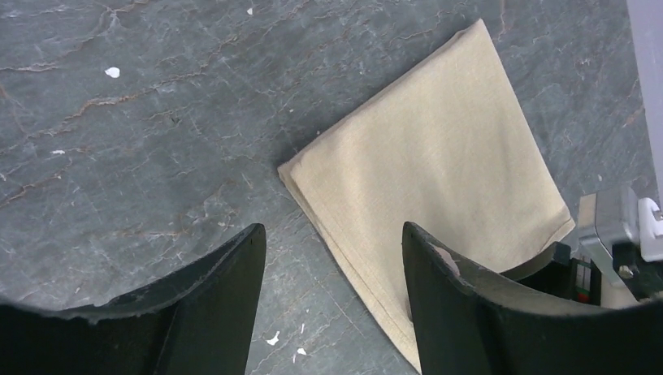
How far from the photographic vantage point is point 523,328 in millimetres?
52

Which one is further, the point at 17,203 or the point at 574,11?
the point at 574,11

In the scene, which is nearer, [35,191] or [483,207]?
[35,191]

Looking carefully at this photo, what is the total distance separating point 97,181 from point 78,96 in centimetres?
5.0

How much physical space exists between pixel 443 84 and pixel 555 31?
0.667 feet

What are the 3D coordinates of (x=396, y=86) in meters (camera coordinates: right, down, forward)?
(0.055, -0.086, 0.297)

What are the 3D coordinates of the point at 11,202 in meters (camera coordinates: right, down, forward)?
(-0.171, 0.008, 0.189)

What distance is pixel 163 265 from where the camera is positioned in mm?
221

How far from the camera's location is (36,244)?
0.633 feet

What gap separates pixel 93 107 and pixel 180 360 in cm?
19.2

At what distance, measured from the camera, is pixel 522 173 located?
14.82 inches

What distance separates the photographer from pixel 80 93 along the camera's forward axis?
202mm

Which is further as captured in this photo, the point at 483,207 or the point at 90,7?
the point at 483,207

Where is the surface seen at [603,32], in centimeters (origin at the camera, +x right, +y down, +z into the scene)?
(35.9, -20.6, 45.3)

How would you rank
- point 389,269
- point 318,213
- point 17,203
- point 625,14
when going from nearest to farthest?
point 17,203
point 318,213
point 389,269
point 625,14

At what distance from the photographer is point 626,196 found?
17.9 cm

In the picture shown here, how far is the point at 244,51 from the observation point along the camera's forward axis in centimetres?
24.4

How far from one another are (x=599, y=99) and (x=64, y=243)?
57.7cm

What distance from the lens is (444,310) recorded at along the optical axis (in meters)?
0.091

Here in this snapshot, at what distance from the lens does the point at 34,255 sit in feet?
0.632

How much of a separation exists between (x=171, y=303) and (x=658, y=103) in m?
0.701

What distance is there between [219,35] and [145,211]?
0.411 feet

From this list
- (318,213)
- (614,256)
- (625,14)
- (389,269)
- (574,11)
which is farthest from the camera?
(625,14)
